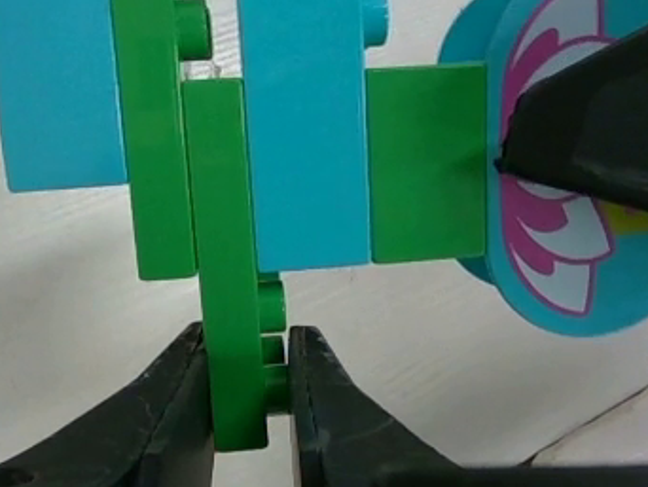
Query: To drag the blue brick at [48, 27] across to the green brick at [427, 112], does it go up or down in the image?
Result: Down.
Query: quick one: does the green brick at [427, 112] move right or left to get to the blue brick at [48, 27]?
Result: Left.
